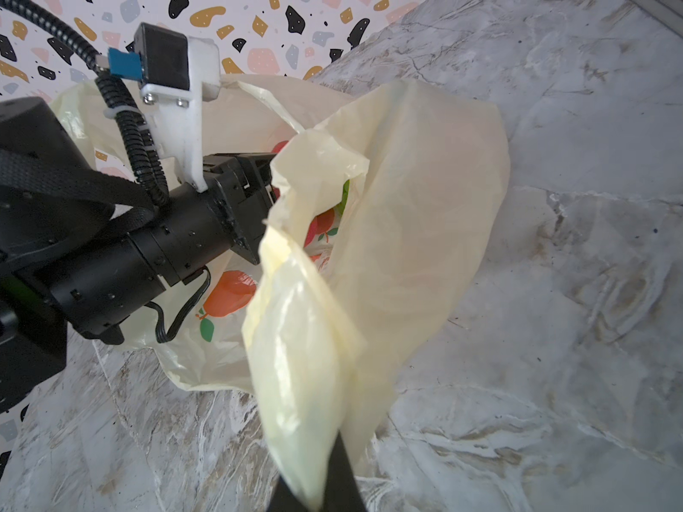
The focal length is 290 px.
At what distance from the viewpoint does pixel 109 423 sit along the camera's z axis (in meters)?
0.422

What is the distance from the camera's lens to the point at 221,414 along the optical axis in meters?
0.341

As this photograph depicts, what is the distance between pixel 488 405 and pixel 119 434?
0.499m

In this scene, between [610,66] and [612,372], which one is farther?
[610,66]

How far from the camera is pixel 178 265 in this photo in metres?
0.177

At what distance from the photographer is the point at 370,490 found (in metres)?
0.248

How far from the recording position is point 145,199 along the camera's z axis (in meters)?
0.155

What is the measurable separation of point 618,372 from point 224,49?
67.7 centimetres

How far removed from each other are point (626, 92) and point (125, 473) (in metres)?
0.707

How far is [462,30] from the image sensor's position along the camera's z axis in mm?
424

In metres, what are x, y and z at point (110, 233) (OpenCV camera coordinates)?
(-0.136, -0.012, 0.156)

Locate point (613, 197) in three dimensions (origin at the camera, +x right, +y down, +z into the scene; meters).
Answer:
(0.226, -0.046, 0.262)

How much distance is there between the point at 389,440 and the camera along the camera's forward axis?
0.257 meters

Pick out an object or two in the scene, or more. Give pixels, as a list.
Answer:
- bag [422,222]

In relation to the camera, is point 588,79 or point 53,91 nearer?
point 588,79

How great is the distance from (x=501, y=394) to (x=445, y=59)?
1.309 ft

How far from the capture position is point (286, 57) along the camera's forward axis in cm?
54.7

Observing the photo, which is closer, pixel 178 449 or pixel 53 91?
pixel 178 449
